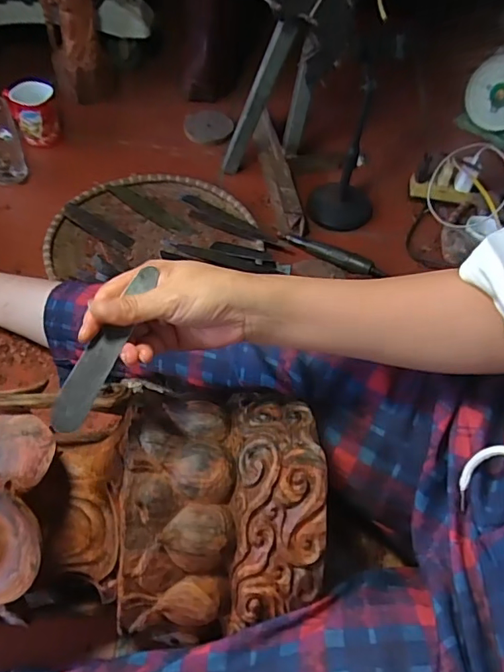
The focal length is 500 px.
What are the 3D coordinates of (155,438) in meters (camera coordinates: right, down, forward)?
(-0.080, 0.084, 0.394)

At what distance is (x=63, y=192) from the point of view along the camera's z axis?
0.915 metres

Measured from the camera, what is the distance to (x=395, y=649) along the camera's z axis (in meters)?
0.357

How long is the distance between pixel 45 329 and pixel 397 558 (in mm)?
490

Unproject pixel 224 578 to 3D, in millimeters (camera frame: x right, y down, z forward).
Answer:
(-25, 198, 396)

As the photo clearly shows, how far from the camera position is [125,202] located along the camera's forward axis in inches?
34.07

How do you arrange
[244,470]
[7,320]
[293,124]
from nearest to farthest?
[244,470] < [7,320] < [293,124]

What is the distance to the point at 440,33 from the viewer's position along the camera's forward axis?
0.937 metres

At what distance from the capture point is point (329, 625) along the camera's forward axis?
1.225ft

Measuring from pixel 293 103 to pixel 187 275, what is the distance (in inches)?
24.34

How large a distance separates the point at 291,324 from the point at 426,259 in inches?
20.21

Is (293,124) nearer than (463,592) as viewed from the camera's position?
No

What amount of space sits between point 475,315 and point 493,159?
60.0cm

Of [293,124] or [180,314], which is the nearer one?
[180,314]

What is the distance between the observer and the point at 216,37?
44.82 inches

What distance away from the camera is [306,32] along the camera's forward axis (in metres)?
0.739

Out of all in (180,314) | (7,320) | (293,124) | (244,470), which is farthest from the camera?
(293,124)

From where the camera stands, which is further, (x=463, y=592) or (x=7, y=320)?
(x=7, y=320)

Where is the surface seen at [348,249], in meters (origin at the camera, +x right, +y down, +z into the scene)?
(0.150, -0.136, 0.830)

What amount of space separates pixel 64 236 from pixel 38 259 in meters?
0.057

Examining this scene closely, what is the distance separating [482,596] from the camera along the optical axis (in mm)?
376

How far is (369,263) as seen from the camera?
31.58 inches

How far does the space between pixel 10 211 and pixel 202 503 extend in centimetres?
70.5
